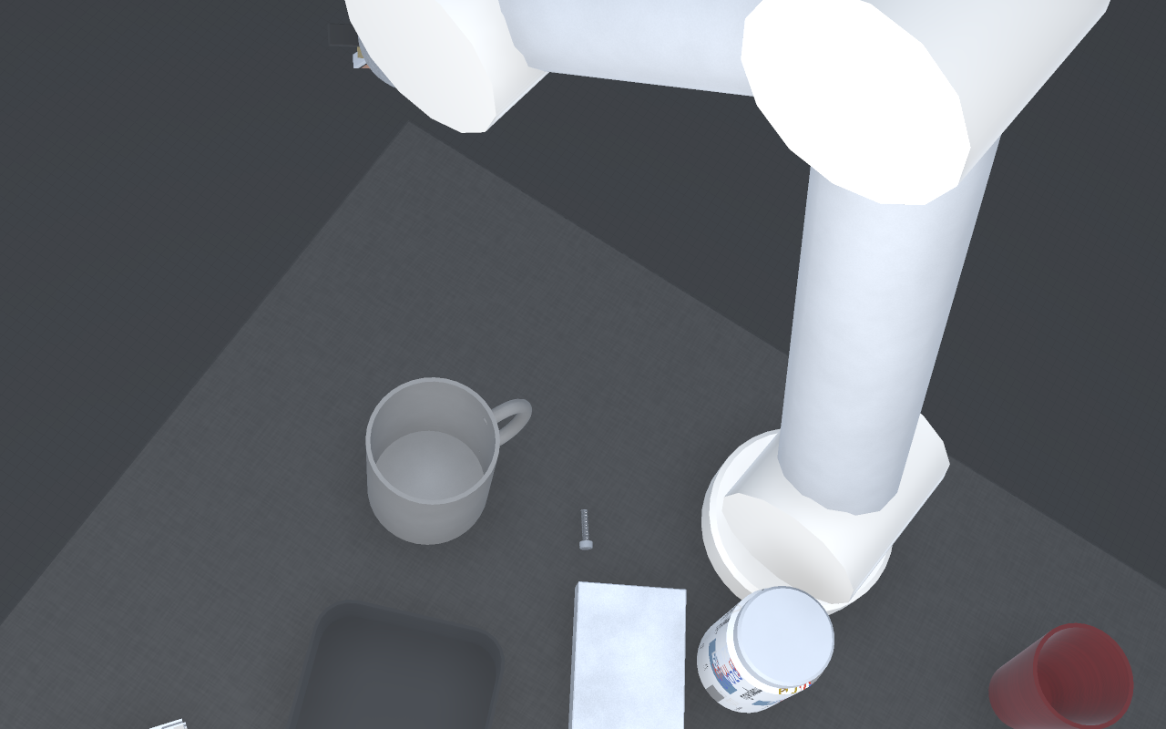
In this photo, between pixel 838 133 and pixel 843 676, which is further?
pixel 843 676

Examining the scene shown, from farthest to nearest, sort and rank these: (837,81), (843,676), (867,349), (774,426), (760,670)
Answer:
1. (774,426)
2. (843,676)
3. (760,670)
4. (867,349)
5. (837,81)

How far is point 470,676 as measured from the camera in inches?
37.78

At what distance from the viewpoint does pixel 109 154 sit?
1.955 meters

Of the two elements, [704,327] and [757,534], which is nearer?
[757,534]

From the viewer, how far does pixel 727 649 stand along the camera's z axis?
2.941ft

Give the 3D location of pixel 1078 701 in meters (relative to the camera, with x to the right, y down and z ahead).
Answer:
(0.352, 0.239, 0.976)

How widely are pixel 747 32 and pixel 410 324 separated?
0.549m

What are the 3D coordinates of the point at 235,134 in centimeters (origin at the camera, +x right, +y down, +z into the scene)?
(-50.4, -33.4, 199.3)

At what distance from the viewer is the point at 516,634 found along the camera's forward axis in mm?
978

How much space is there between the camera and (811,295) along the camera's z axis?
704mm

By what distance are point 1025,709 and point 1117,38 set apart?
64.83 inches

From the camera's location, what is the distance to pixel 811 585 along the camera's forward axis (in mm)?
928

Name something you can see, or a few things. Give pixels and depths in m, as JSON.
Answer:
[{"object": "bolt", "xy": [585, 532], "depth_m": 1.005}, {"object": "cup", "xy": [1067, 681], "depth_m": 0.991}]

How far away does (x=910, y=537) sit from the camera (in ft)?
3.428

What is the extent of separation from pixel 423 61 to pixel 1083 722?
2.065 ft

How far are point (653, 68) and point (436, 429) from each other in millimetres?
451

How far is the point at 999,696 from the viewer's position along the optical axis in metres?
0.985
